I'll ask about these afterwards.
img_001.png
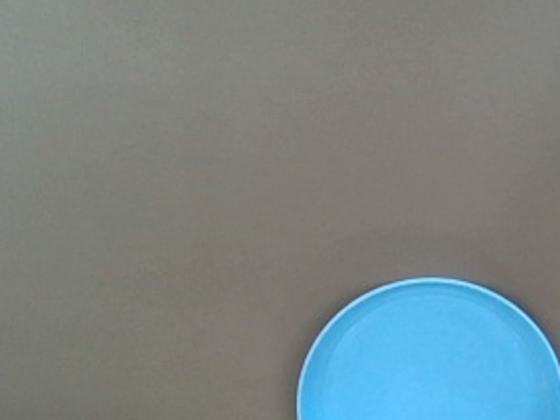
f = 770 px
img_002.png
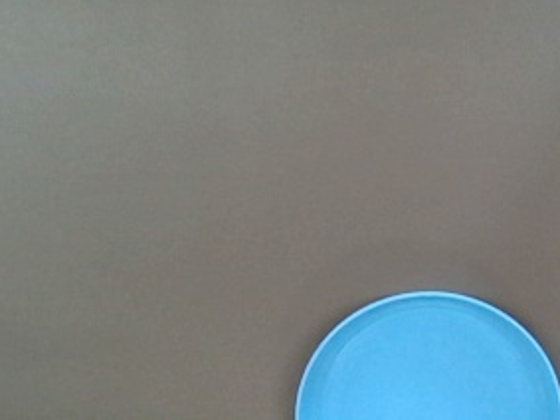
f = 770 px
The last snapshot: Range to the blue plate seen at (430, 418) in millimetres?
562
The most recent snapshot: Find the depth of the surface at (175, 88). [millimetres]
585
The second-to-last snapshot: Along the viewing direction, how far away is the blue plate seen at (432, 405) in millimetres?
561
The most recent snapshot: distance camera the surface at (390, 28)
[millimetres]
551
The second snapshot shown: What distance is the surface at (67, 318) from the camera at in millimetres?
615
